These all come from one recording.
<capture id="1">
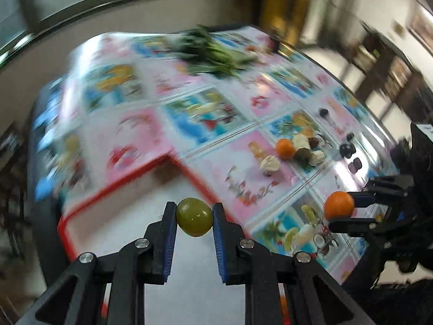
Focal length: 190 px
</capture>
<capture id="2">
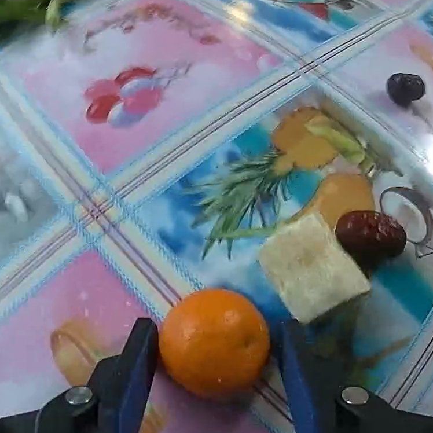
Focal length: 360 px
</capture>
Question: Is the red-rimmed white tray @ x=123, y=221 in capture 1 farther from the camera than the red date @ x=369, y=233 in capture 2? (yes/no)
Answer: Yes.

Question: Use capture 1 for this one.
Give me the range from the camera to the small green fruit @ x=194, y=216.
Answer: 10.8 cm.

